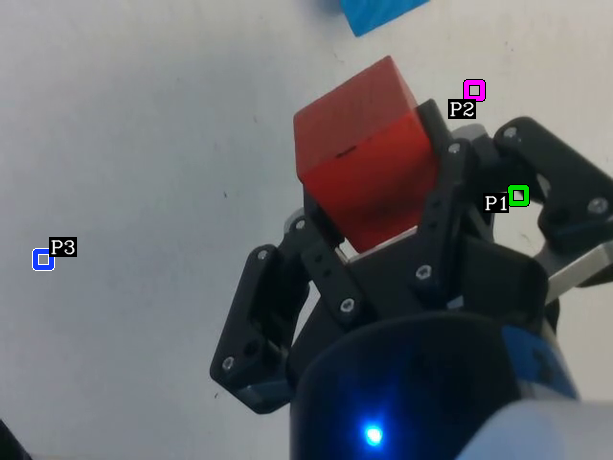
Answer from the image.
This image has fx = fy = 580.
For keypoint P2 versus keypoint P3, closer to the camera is keypoint P2.
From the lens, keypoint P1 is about 48 cm away.
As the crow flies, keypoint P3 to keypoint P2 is 37 cm.
